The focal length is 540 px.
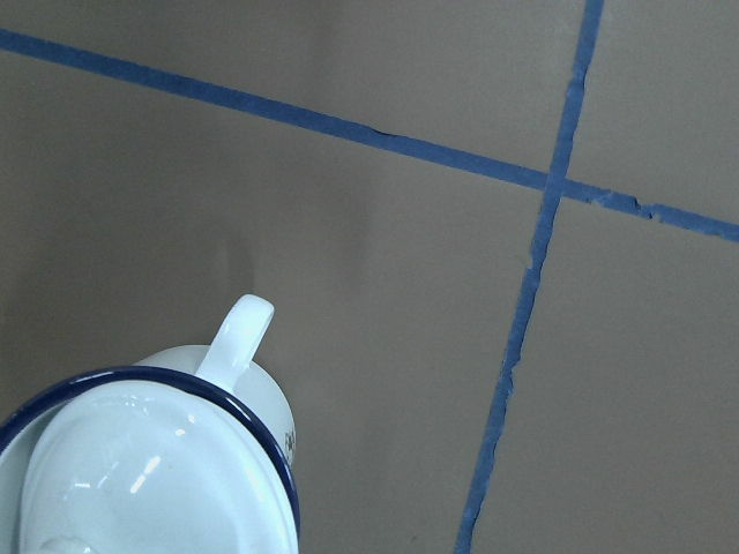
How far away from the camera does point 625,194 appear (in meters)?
0.292

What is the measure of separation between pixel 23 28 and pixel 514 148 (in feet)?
0.839

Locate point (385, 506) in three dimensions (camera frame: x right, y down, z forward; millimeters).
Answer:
(8, 122, 287)

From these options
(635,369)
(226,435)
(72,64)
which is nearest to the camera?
(226,435)

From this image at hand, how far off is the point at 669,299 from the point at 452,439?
0.143 metres

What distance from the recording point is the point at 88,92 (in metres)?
0.268

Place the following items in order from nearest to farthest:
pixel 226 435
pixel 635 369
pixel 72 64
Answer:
pixel 226 435, pixel 72 64, pixel 635 369

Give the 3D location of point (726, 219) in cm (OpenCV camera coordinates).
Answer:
(19.9, -3.3, 29.7)

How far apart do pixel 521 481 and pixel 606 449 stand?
0.051 metres

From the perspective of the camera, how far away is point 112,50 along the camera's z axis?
0.268 metres

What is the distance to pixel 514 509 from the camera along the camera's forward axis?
293 mm

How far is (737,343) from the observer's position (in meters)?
0.300

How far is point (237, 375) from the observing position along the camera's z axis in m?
0.206

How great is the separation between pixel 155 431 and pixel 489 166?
20.6 centimetres

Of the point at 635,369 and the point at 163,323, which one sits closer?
the point at 163,323

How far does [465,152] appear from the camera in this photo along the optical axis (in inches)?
11.18

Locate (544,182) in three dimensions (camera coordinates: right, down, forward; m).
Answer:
(0.094, -0.052, 0.288)

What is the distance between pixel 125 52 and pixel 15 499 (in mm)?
208

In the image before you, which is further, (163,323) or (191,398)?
(163,323)

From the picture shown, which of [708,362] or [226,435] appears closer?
[226,435]

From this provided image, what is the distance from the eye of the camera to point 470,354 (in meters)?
0.288

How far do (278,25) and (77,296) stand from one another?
17.1 centimetres

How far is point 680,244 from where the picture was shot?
0.970 feet
